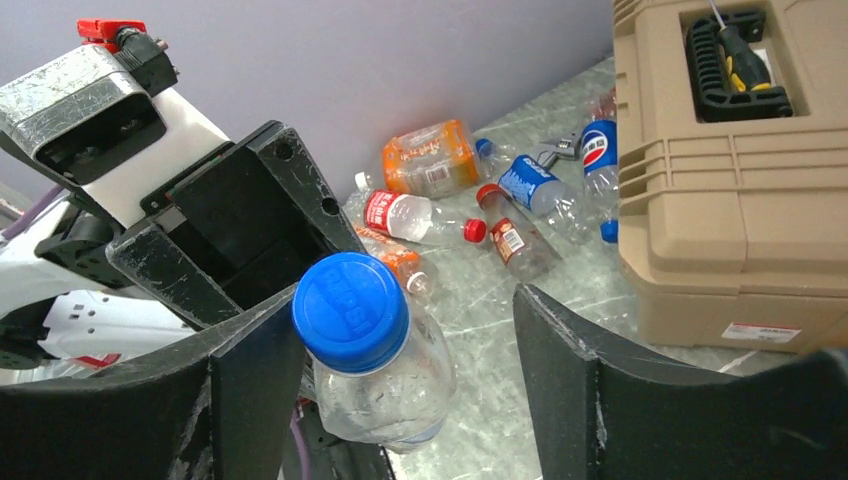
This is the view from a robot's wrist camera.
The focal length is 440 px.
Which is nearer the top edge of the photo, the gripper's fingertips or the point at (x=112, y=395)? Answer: The gripper's fingertips
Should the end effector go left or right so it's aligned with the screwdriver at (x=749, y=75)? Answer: Right
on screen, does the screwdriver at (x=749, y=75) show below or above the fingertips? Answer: Above
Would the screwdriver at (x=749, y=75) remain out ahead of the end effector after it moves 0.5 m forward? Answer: No
